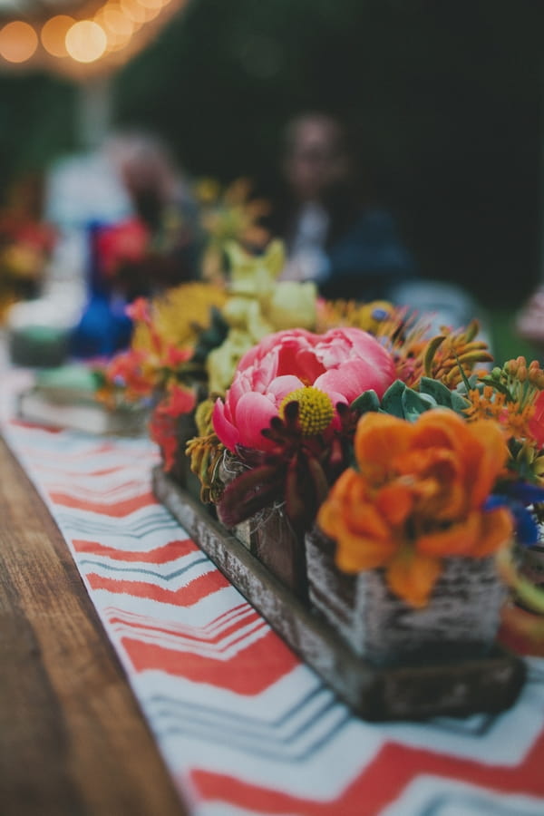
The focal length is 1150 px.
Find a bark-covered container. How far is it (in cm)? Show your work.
Location: (400, 621)
Opposite edges: (309, 594), (498, 623)
Size in the image = sqrt((498 - 309)^2 + (623 - 594)^2) = 191 px
Physical size: about 11.8 cm
Depth = focal length * physical size / size in the image = 1150 * 11.8 / 191 = 71.0 cm
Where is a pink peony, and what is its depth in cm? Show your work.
Location: (295, 371)
Opposite edges: (213, 414), (380, 345)
Size in the image = sqrt((380 - 213)^2 + (414 - 345)^2) = 181 px
Physical size: about 13.2 cm
Depth = focal length * physical size / size in the image = 1150 * 13.2 / 181 = 83.9 cm
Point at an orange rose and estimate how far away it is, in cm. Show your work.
Location: (417, 499)
Opposite edges: (344, 571), (495, 422)
Size in the image = sqrt((495 - 344)^2 + (571 - 422)^2) = 212 px
Physical size: about 12.7 cm
Depth = focal length * physical size / size in the image = 1150 * 12.7 / 212 = 68.9 cm
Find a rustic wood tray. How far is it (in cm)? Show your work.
Location: (333, 651)
Opposite edges: (153, 488), (499, 711)
Size in the image = sqrt((499 - 153)^2 + (711 - 488)^2) = 412 px
Physical size: about 25.9 cm
Depth = focal length * physical size / size in the image = 1150 * 25.9 / 412 = 72.3 cm
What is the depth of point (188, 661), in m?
0.774
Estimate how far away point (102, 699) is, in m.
0.725
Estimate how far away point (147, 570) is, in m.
0.916
